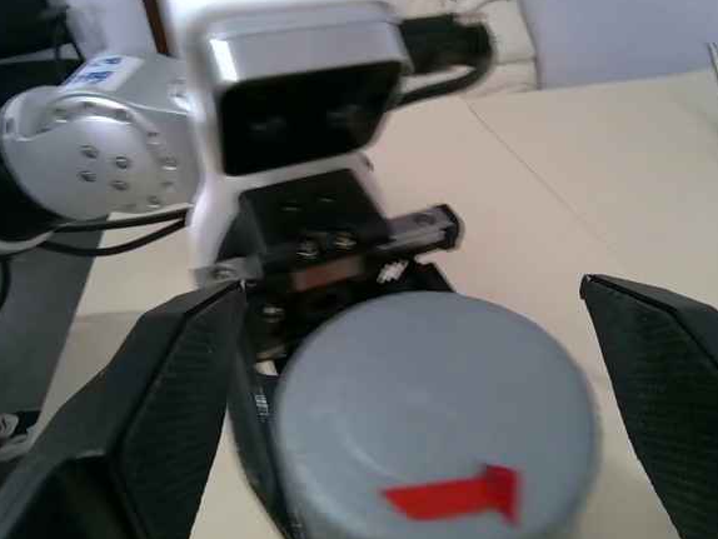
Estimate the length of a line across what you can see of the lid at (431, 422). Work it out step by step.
Actual size ≈ 5.4 cm
Endpoints: (272, 422), (598, 422)
Size in the image = 598 − 272 = 326 px
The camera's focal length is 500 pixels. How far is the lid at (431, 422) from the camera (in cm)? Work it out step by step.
Depth = focal length × actual size ÷ size in the image = 500 × 5.4 ÷ 326 = 8.3 cm
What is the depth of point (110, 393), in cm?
6.1
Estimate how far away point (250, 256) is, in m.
0.134
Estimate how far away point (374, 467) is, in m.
0.070
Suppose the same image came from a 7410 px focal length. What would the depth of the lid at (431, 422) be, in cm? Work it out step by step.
Depth = focal length × actual size ÷ size in the image = 7410 × 5.4 ÷ 326 = 122.7 cm
